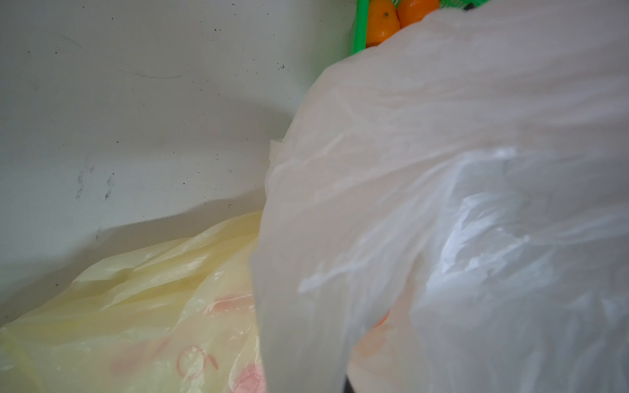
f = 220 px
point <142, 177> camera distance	25.3 cm.
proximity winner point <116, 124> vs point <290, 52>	Point <116, 124>.
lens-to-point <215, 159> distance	28.2 cm.
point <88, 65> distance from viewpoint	25.0 cm.
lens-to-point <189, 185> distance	26.8 cm.
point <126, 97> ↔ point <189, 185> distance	12.0 cm.
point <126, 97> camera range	25.8 cm.
